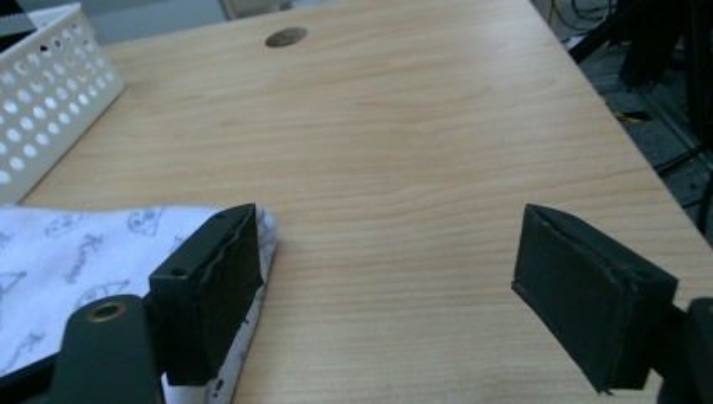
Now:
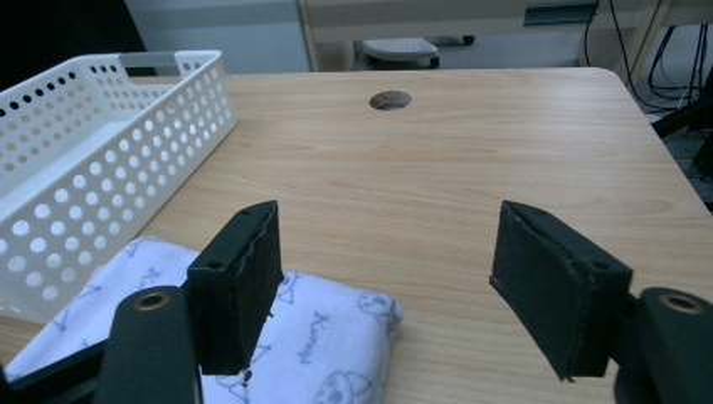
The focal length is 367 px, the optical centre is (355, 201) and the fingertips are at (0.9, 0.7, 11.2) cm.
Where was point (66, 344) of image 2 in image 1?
out of view
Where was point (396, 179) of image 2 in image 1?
[288, 108]
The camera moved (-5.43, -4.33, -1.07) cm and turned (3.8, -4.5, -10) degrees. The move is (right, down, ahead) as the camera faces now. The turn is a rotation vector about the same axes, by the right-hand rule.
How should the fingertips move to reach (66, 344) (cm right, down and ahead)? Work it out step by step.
Match in image 1: out of view, so can't triangulate
Estimated depth: about 19.5 cm
Right of the camera: about -15.6 cm
Down from the camera: about 7.7 cm
Offset = (right, down, depth) - fingertips = (-15.6, 7.7, 19.5) - (0.9, 0.7, 11.2) = (-16.5, 7.0, 8.3) cm
Between the fingers? no
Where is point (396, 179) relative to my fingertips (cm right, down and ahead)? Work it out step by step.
Match in image 1: (288, 108)
Lens distortion: small
Without the rotation = (288, 108) rotated by (-3.8, 4.5, 10) degrees = (333, 127)
Parallax in x = 333 - 396 = -63 px
Pixels from centre = 333 - 355 = -22 px
Depth = (focal length * move right - pixels from centre * move ahead) / parallax = (367 * (-5.43) - (-22) * (-1.07)) / (-63) = (-1992.81 - 23.54) / (-63) = -2016.35 / (-63) = 32.0 cm
Right of the camera = (x - centre x) * depth / focal length = (396 - 355) * 32.0 / 367 = 3.6 cm
Down from the camera = (y - centre y) * depth / focal length = (179 - 201) * 32.0 / 367 = -1.9 cm
Offset = (right, down, depth) - fingertips = (3.6, -1.9, 32.0) - (0.9, 0.7, 11.2) = (2.7, -2.6, 20.8) cm
Between the fingers? no
